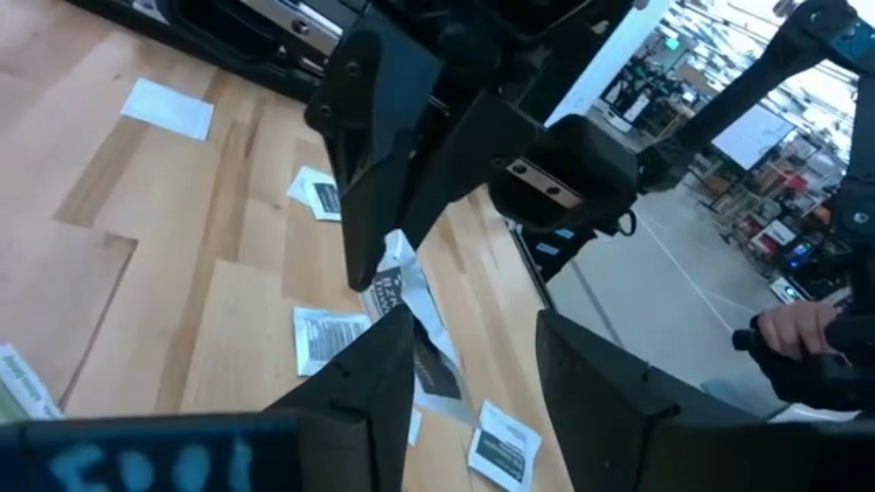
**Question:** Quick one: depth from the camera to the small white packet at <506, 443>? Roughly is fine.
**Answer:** 30 cm

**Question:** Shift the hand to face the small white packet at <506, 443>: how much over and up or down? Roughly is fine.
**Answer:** 3 cm to the right, 17 cm down

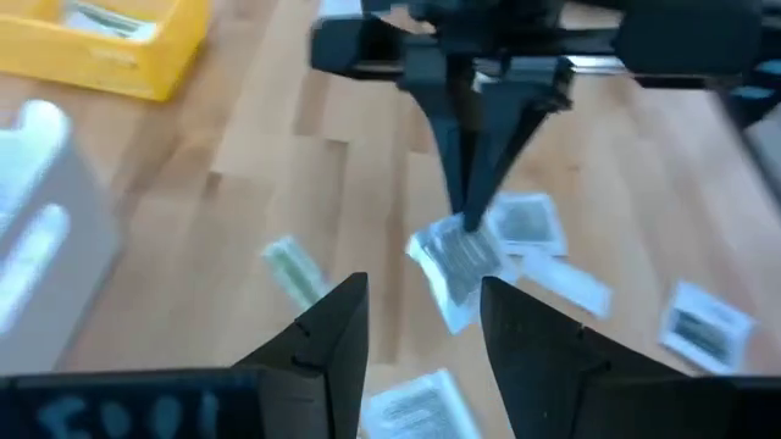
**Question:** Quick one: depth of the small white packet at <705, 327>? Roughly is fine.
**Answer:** 25 cm

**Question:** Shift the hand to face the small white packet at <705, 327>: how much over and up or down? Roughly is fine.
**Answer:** 19 cm to the right, 9 cm down

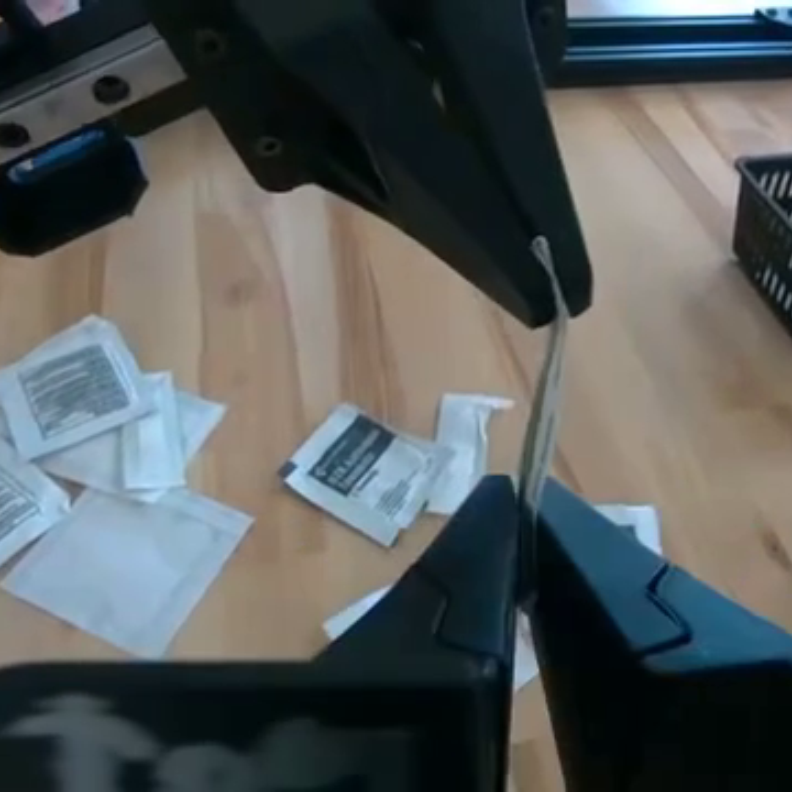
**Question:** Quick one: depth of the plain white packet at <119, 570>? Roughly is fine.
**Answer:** 25 cm

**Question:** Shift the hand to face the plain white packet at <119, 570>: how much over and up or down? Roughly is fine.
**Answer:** 13 cm to the left, 9 cm down

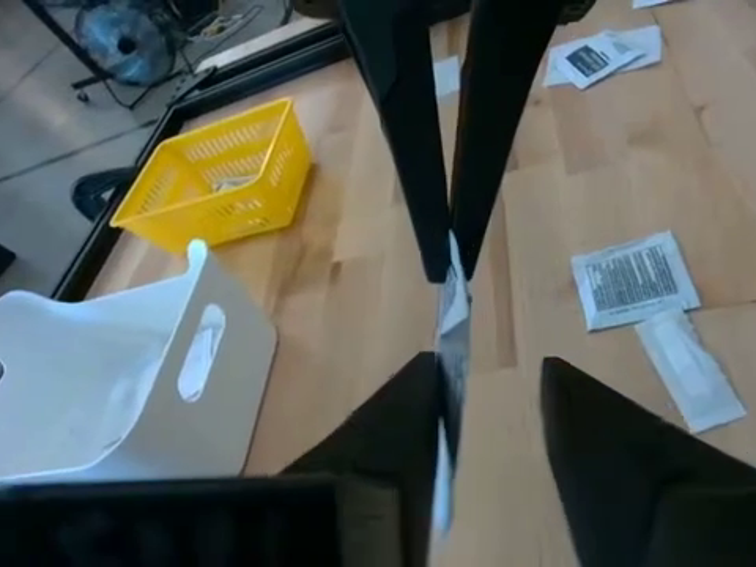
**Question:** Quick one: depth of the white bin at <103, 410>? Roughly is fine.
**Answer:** 35 cm

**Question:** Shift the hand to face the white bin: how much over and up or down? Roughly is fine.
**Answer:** 25 cm to the left, 15 cm down

